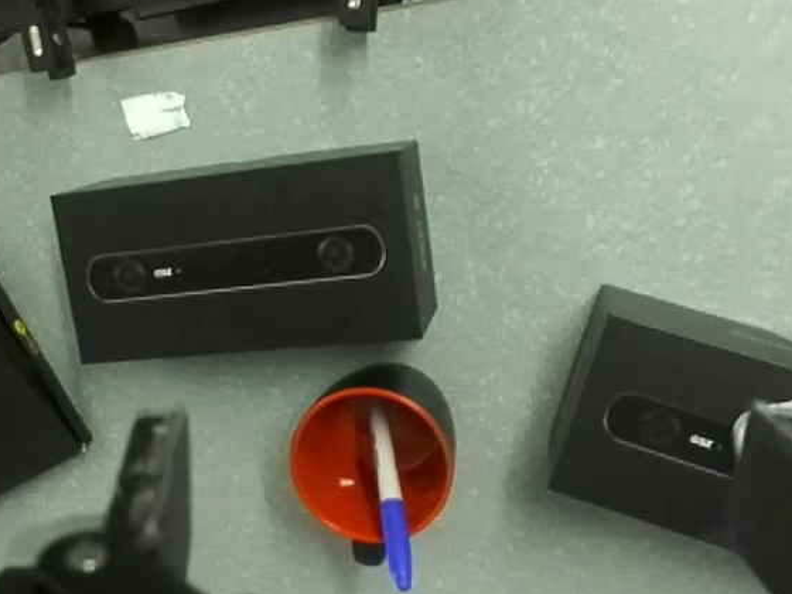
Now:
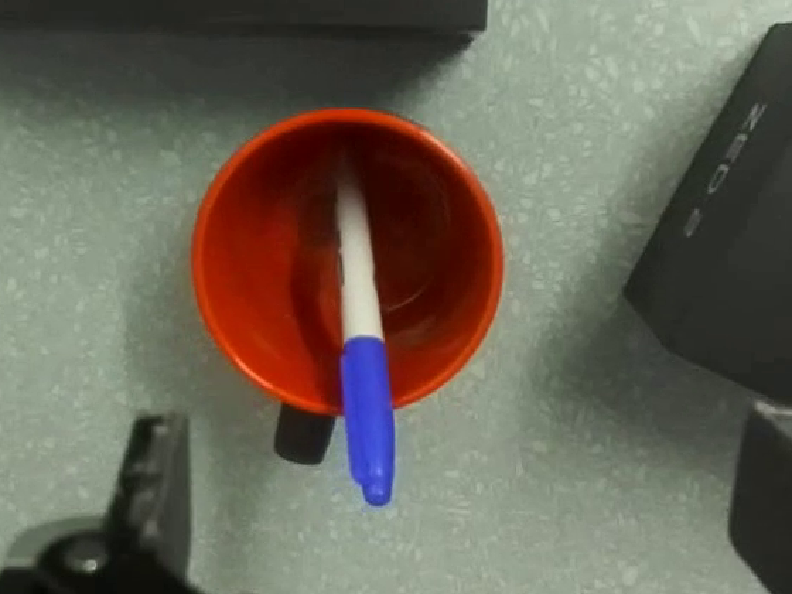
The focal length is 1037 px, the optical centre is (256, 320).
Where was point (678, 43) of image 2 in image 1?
[551, 299]
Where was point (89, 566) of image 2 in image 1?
on the gripper
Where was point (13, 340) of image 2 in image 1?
[199, 502]
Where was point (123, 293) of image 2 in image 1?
[260, 468]
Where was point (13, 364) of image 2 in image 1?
[201, 516]
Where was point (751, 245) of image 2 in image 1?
[581, 430]
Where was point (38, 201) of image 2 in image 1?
[203, 421]
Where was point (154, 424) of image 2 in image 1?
on the gripper
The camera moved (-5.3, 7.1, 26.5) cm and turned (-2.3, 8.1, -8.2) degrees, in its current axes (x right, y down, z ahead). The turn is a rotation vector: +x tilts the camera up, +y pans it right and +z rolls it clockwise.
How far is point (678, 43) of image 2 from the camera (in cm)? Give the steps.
Match in image 1: (551, 299)
Lens distortion: small
Corrected for the turn = (551, 299) rotated by (2.3, -8.1, 8.2) degrees = (401, 289)
Disparity in x = 401 - 678 = -277 px
Pixels from centre = 401 - 256 = 145 px
Depth = (focal length × move right - pixels from centre × move ahead) / disparity = (1037 × (-5.3) - 145 × 26.5) / (-277) = (-5496.1 - 3842.5) / (-277) = -9338.6 / (-277) = 33.7 cm
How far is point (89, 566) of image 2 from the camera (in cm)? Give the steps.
Match in image 1: it moves with the camera, so can't triangulate
Estimated depth ≈ 11.3 cm
